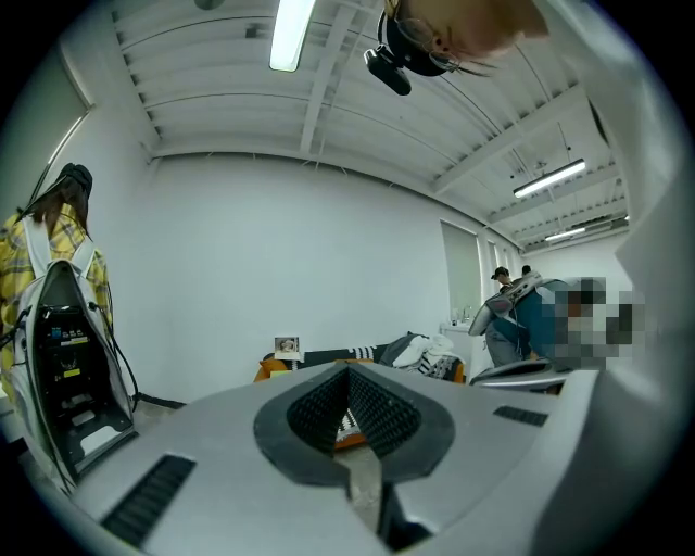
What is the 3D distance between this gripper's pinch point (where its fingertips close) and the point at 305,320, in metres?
1.397

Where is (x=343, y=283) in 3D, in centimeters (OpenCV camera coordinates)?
(-3.2, 2.7, 159.7)

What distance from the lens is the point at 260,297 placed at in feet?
4.303

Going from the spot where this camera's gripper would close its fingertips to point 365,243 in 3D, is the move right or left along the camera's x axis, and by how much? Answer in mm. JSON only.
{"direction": "right", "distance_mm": 193}

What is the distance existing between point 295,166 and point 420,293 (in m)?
2.112

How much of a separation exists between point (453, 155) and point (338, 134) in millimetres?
1407

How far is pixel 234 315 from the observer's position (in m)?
1.211

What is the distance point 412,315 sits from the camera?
1.846m

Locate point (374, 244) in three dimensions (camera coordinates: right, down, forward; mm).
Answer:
(302, -406, 1784)

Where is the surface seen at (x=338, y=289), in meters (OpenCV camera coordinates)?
(-0.083, 0.079, 1.569)

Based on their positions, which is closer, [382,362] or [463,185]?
[382,362]

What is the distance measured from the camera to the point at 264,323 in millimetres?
1294

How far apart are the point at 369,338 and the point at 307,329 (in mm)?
636

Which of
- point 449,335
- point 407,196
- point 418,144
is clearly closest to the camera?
point 418,144

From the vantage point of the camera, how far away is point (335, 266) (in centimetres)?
158.8

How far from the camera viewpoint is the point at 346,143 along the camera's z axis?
1.537m

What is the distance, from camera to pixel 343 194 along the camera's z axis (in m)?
1.745

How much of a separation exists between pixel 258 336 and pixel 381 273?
1.357 meters

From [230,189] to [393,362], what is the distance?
2326mm

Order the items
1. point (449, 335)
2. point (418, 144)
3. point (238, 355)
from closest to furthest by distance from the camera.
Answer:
1. point (238, 355)
2. point (418, 144)
3. point (449, 335)

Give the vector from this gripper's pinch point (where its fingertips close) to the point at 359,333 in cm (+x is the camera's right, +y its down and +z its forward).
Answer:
(12.2, 47.3, 147.8)

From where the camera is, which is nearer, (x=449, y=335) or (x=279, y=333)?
(x=279, y=333)

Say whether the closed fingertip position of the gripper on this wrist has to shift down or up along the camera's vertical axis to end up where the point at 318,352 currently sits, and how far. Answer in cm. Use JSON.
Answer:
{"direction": "down", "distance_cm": 59.2}

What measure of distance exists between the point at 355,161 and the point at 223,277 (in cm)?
187.2

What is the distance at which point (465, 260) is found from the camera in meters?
2.408

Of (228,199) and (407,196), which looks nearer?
(228,199)

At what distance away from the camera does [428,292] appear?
6.517 ft
